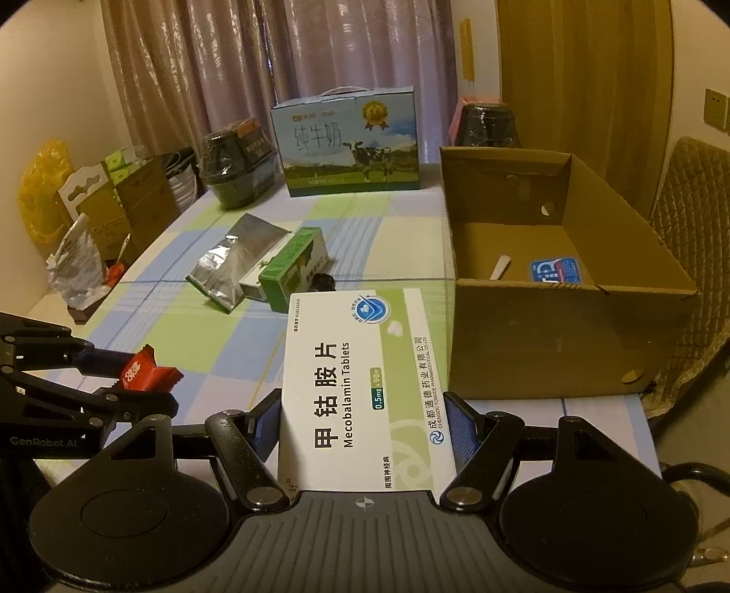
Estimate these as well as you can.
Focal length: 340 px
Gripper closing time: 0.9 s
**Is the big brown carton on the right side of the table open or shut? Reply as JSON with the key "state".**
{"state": "open"}

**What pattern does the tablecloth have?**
Checked, in pastel colours

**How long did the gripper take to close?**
The gripper took 0.9 s to close.

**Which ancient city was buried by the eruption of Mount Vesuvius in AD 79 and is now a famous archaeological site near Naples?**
The city was Pompeii.

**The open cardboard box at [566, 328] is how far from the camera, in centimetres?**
The camera is 21.5cm from the open cardboard box at [566, 328].

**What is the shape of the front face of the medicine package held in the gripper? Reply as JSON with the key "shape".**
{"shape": "rectangle"}

